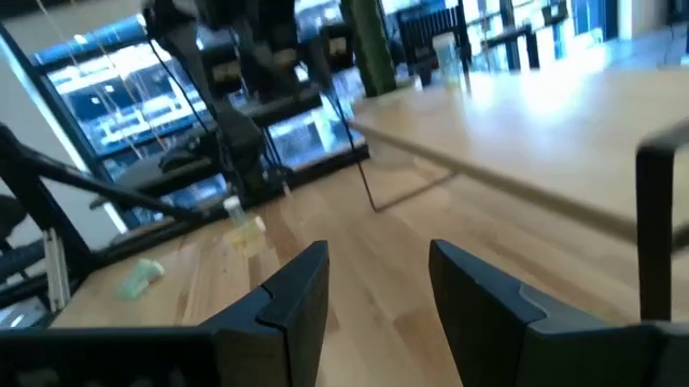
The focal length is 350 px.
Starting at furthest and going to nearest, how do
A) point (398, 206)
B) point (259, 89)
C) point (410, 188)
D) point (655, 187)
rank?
point (410, 188) > point (398, 206) > point (259, 89) > point (655, 187)

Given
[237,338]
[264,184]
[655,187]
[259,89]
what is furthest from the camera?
[264,184]

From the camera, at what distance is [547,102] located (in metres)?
0.282

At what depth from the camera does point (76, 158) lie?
2933mm

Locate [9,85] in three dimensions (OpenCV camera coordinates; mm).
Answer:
(-2458, -782, 2482)

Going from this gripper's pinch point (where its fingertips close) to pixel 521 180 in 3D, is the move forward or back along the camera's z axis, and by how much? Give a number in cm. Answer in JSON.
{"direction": "forward", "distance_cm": 7.3}

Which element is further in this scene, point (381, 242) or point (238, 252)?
point (238, 252)

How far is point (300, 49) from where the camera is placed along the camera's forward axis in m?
0.427

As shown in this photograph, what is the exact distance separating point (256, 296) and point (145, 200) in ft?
2.409

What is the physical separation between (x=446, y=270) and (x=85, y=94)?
381.8cm

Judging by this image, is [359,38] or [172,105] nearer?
[359,38]

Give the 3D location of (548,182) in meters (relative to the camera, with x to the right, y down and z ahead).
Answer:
(0.097, -0.006, 0.172)

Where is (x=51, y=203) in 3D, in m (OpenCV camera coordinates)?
(-0.543, 0.017, 0.623)

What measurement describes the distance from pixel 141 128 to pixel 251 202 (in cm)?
311.9

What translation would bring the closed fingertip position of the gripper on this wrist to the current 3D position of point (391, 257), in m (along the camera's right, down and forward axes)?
(0.037, 0.057, 0.307)

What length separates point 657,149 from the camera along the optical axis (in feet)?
0.377

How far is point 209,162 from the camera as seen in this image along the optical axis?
1.032m

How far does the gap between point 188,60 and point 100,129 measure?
3145 millimetres

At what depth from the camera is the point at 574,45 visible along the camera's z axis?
3723mm

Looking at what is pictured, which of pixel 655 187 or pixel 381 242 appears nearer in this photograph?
pixel 655 187

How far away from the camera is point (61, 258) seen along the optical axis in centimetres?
62.3

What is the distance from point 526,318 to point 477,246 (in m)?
0.341

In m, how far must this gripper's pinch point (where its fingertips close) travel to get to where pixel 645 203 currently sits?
0.095

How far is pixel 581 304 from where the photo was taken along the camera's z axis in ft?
0.904

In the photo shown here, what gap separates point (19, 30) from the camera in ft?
8.256

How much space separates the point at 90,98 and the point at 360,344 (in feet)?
12.005

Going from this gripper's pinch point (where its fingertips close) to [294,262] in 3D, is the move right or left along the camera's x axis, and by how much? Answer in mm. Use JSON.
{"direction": "left", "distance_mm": 25}
